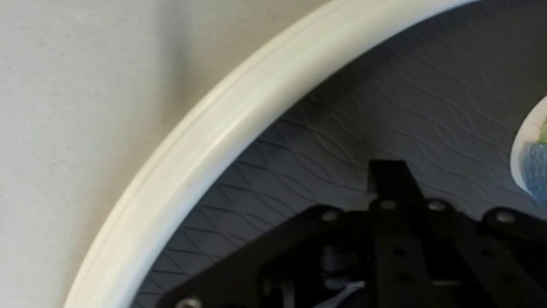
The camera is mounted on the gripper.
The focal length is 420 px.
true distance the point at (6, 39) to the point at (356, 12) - 11 cm
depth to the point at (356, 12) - 14 cm
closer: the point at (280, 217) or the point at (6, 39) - the point at (6, 39)
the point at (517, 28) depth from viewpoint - 17 cm
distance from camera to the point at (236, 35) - 16 cm
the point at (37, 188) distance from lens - 16 cm
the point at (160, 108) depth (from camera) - 16 cm
